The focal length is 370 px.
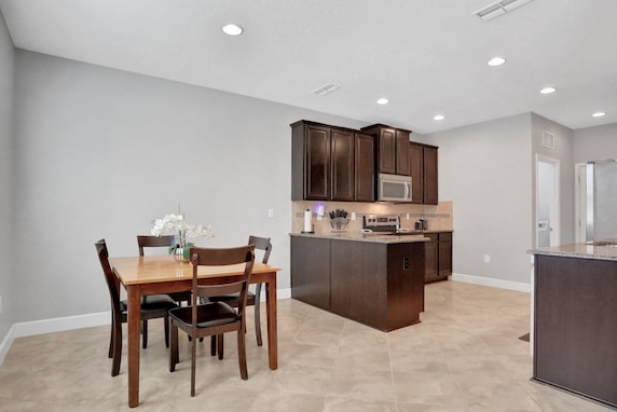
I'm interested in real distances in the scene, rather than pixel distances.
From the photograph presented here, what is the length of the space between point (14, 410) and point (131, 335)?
0.75 metres

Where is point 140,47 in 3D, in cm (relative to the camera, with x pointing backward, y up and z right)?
(-321, 136, -145)

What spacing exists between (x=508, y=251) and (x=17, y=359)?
563 cm

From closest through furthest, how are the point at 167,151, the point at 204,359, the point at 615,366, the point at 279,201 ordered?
the point at 615,366, the point at 204,359, the point at 167,151, the point at 279,201

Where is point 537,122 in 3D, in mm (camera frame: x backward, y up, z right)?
(-5222, 1175, 3232)

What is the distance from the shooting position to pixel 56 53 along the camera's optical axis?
3327 mm

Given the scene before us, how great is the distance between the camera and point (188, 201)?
403 cm

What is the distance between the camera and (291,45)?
10.4ft

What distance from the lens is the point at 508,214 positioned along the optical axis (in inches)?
208

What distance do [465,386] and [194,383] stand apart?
1.65 meters

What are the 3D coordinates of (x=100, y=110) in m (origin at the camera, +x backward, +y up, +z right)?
(-3.59, 0.92, -2.01)

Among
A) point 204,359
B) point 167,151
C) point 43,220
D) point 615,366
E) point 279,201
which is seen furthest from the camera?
point 279,201

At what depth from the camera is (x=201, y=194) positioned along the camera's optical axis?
412 cm

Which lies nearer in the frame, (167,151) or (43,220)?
(43,220)

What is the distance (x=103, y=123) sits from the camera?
3590mm

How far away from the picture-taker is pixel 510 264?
5.21 metres

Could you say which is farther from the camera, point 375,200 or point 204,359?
point 375,200

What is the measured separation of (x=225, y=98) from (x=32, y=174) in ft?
6.78

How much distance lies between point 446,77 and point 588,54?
119 cm

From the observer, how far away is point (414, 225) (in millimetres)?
6309

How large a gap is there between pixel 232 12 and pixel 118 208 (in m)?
2.18

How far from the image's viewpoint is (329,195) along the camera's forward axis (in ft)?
15.8

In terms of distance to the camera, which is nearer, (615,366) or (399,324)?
(615,366)
